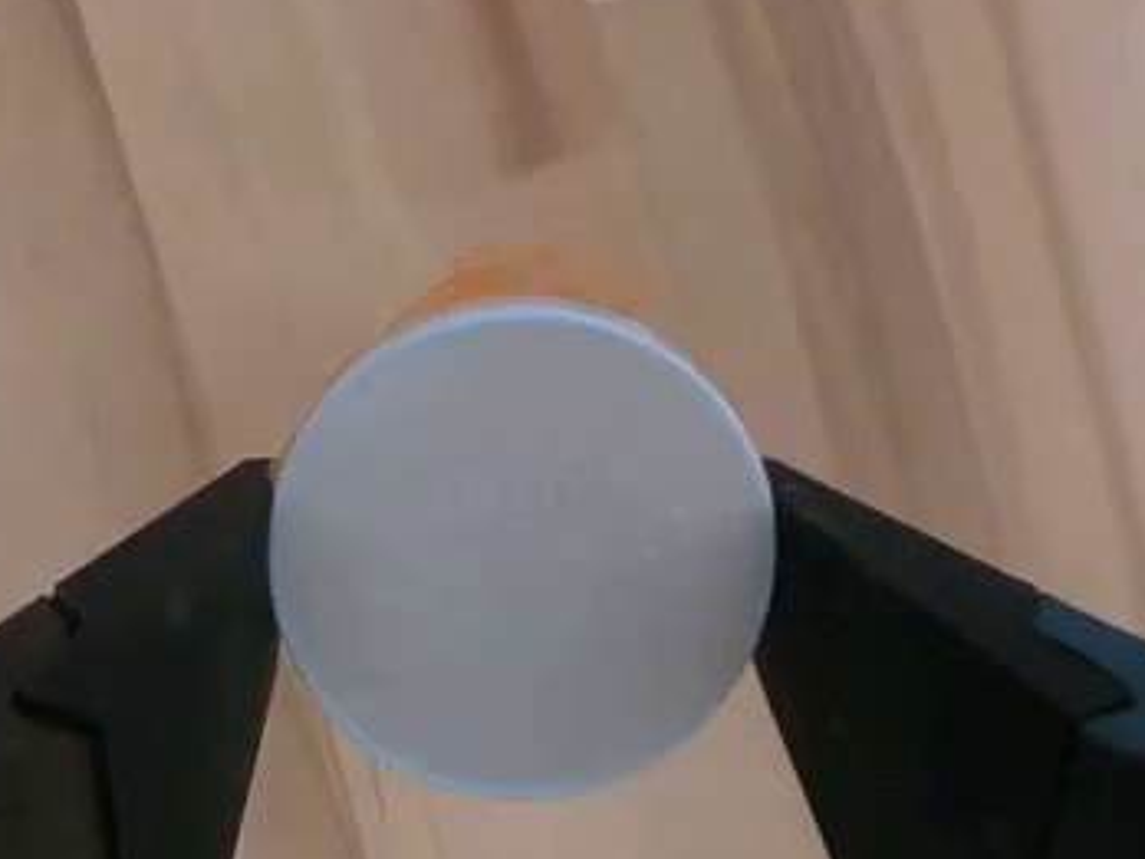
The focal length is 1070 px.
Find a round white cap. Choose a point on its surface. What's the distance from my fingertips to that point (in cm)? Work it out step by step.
Where the fingertips would meet: pixel (525, 498), depth ≈ 10.9 cm
Round white cap: pixel (528, 551), depth ≈ 8.8 cm
Forward = object depth - fingertip depth = 8.8 - 10.9 = -2.1 cm
Right of the fingertips ≈ -0.2 cm
Down from the fingertips ≈ 0.1 cm
Straight-line distance = √(forward² + right² + down²) = √((-2.1)² + (-0.2)² + 0.1²) = 2.1 cm
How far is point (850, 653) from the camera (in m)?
0.082
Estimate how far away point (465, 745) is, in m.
0.090
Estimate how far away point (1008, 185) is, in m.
0.197
